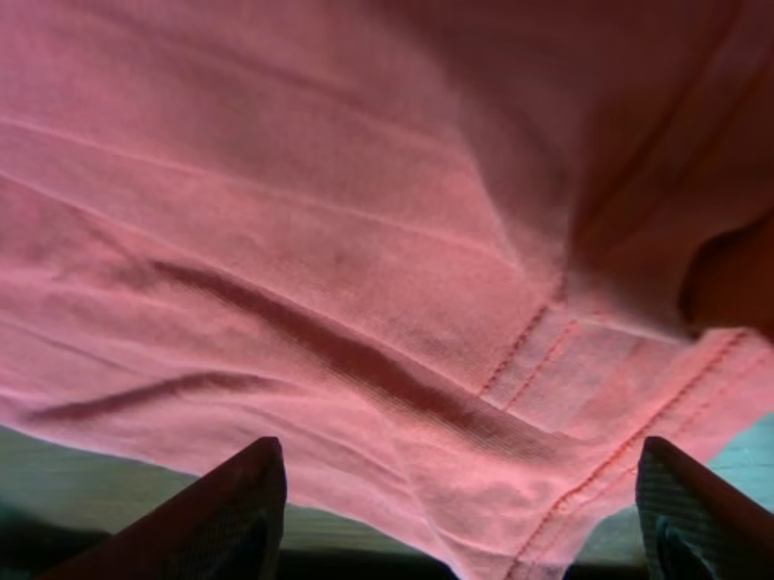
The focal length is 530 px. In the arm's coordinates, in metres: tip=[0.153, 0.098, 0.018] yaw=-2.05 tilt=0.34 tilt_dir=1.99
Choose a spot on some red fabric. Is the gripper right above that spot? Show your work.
Red fabric: at (376, 231)
Spot straight below the gripper: (490, 354)
Gap right in the picture ≈ -0.026 m
Gap up in the picture ≈ 0.028 m
Picture right, in the arm's axes = (cos(yaw), sin(yaw)) = (cos(-2.05), sin(-2.05)) = (-0.461, -0.887)
Picture up, in the arm's axes = (-sin(yaw), cos(yaw)) = (0.887, -0.461)
Move = gap right · picture right + gap up · picture up = -0.026 · (-0.461, -0.887) + 0.028 · (0.887, -0.461) = (0.037, 0.010) m
New position = tip + move = (0.153, 0.098) + (0.037, 0.010) = (0.190, 0.108) m
Length of the move = √(0.037² + 0.010²) = 0.038 m
Lined up (within 0.02 m)? 0.038 ≥ 0.02, so no
